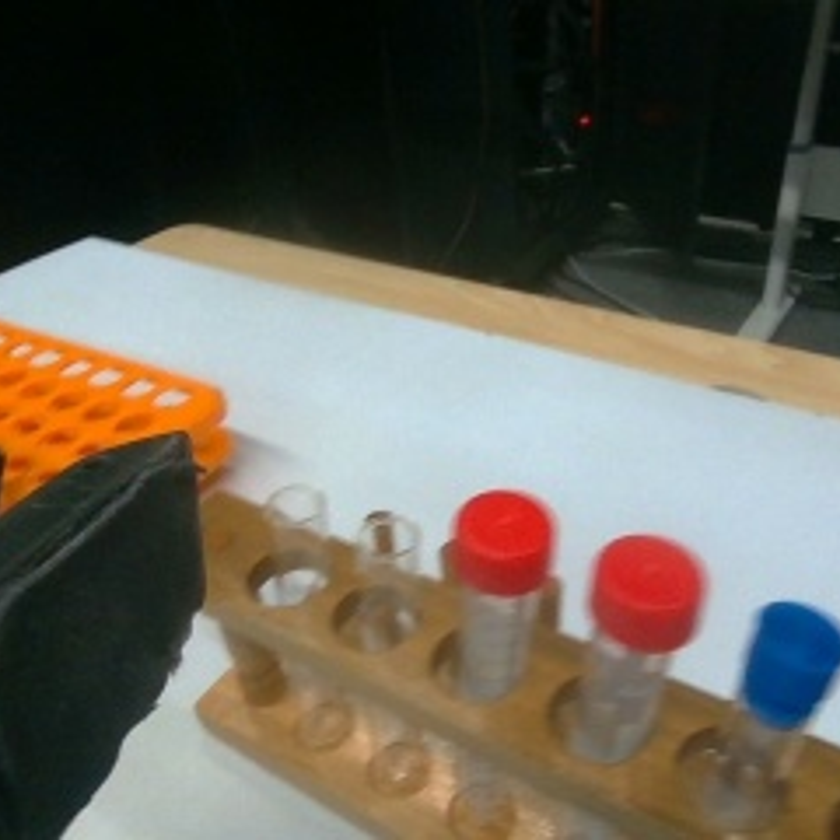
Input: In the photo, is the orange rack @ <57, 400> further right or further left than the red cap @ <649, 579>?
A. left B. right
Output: A
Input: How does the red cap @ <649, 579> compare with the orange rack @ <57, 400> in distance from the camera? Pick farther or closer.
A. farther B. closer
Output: B
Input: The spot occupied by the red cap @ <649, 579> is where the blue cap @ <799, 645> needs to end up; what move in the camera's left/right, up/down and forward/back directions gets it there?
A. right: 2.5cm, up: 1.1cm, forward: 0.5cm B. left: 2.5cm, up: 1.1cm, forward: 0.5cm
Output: B
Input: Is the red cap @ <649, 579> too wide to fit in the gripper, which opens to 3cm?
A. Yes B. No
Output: B
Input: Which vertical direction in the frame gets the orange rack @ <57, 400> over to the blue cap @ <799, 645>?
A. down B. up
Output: A
